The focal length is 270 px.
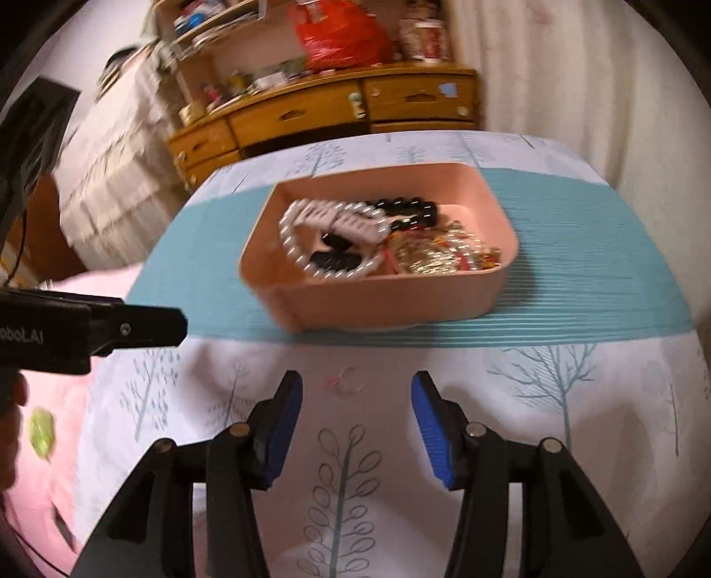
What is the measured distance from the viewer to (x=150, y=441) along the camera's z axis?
0.15 metres

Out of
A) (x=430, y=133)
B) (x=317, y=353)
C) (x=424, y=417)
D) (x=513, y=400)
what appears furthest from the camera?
(x=430, y=133)

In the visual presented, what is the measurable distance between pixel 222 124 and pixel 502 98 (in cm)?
91.5

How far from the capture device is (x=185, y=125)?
30.07 inches

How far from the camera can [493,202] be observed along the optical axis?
16.3 cm

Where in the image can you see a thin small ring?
(349, 380)

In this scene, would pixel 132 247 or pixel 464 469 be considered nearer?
pixel 464 469

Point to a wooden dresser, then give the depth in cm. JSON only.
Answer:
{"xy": [337, 112], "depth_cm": 71.0}

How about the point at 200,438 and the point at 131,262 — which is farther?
the point at 131,262

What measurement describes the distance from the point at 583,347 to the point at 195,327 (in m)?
0.31

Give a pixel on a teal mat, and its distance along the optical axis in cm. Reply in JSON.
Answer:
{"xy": [577, 266], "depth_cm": 17.2}

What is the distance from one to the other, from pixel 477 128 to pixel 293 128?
61.1 cm

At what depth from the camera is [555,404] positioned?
0.403ft

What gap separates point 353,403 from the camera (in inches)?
5.98

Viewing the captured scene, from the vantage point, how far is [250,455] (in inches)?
2.74

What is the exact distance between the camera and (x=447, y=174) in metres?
0.21

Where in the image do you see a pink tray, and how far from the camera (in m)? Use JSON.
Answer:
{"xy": [378, 302], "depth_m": 0.156}

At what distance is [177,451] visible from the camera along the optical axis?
6.4 cm

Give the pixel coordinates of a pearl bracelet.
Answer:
(309,267)

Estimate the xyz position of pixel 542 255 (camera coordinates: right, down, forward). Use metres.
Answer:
(0.154, -0.042, 0.185)

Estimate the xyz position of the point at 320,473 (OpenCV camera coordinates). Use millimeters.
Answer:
(-20, 94, 131)

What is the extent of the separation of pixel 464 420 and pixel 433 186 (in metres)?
0.20
